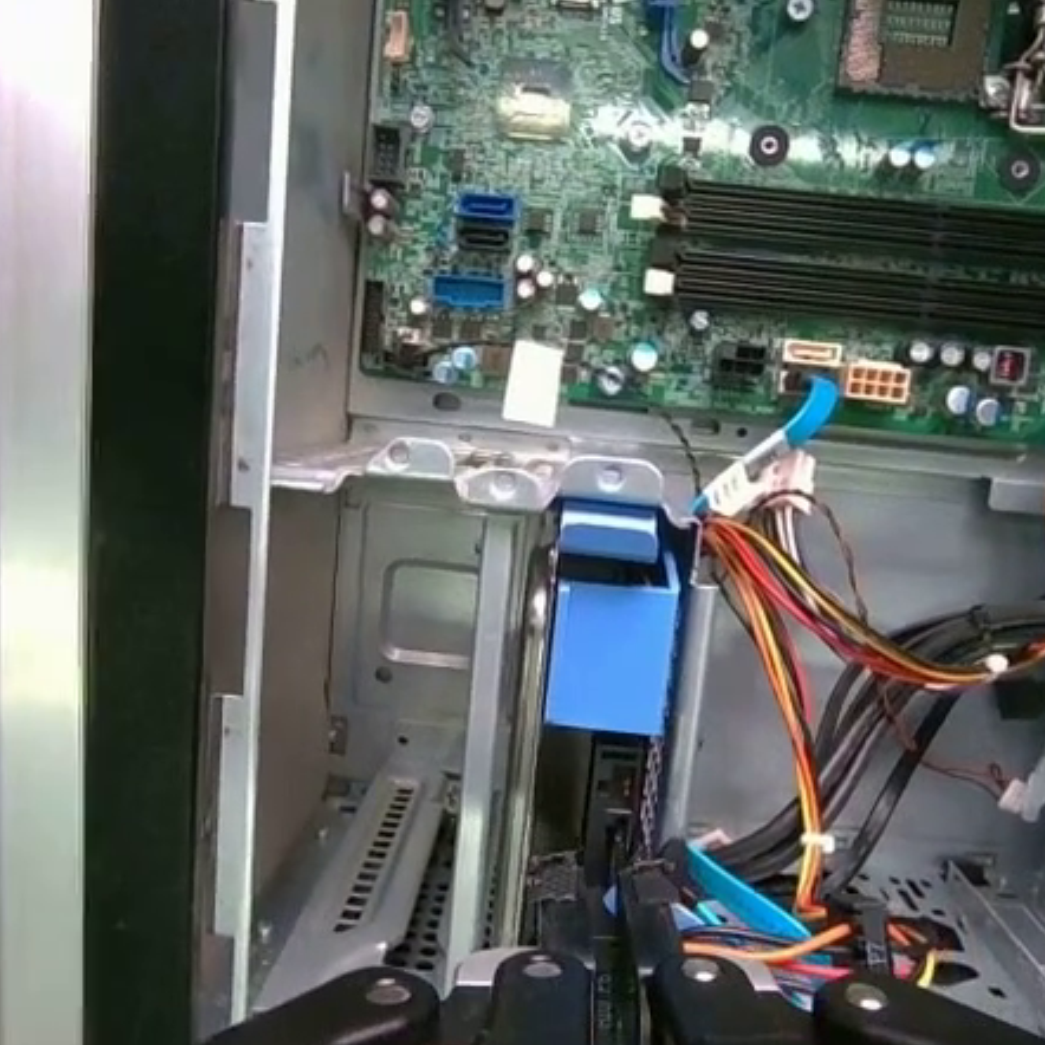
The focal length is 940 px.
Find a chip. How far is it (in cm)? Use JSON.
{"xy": [913, 39], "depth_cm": 27.9}
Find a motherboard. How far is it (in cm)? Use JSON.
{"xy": [693, 199], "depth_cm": 28.3}
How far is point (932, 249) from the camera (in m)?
0.283
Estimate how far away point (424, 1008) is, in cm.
10.5
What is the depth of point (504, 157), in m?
0.290
